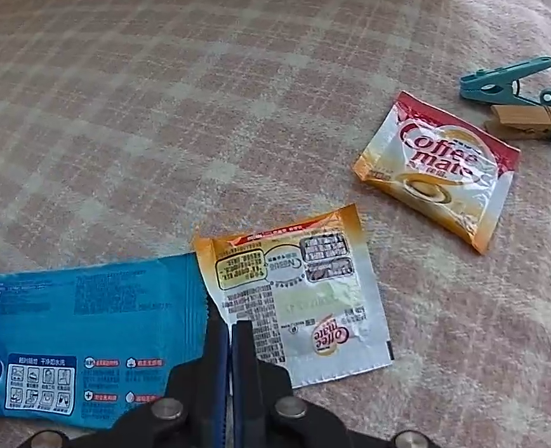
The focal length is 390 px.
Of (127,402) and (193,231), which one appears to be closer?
(127,402)

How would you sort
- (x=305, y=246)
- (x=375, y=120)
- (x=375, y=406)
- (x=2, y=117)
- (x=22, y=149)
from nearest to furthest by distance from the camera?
1. (x=375, y=406)
2. (x=305, y=246)
3. (x=375, y=120)
4. (x=22, y=149)
5. (x=2, y=117)

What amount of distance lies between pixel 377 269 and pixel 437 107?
0.283ft

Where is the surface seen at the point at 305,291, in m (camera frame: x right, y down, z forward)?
(0.010, 0.023, 0.134)

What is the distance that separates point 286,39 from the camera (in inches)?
8.14

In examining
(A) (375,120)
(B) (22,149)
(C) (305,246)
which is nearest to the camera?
(C) (305,246)

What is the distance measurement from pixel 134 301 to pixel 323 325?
0.070 meters

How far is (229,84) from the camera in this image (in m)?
0.192

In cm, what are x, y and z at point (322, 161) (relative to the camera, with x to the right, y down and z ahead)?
(2.0, -2.6, 16.2)

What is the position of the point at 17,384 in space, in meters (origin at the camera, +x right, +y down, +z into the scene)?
(-0.103, 0.066, 0.123)

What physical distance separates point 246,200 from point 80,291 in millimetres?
77

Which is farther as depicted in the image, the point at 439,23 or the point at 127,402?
the point at 439,23

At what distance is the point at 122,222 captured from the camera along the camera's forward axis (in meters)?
0.158

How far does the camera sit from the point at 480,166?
150 millimetres

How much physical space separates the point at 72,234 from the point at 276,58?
138 mm

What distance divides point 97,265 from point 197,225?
46 mm

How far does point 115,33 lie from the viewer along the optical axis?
0.238 m

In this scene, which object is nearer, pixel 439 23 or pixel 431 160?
pixel 431 160

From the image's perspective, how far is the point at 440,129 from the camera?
161 mm

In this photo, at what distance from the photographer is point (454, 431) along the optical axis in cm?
10.6

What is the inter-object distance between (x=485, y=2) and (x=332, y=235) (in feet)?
0.728

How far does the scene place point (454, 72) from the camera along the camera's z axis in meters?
0.183

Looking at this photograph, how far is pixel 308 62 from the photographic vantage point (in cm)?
19.4
